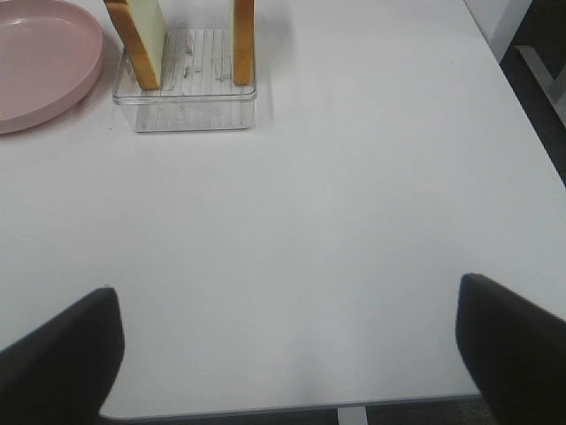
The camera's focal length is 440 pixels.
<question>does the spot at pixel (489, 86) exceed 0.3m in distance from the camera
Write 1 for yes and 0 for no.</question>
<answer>1</answer>
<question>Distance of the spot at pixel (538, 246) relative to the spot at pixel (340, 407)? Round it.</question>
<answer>0.22m</answer>
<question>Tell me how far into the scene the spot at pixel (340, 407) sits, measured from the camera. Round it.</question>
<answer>0.31m</answer>
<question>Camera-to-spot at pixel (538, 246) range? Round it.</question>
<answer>0.38m</answer>
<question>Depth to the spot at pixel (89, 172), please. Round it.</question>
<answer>0.42m</answer>
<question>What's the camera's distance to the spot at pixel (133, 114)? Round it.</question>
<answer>0.42m</answer>
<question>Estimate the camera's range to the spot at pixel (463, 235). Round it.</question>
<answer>0.38m</answer>
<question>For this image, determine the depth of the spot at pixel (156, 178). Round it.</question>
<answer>0.41m</answer>
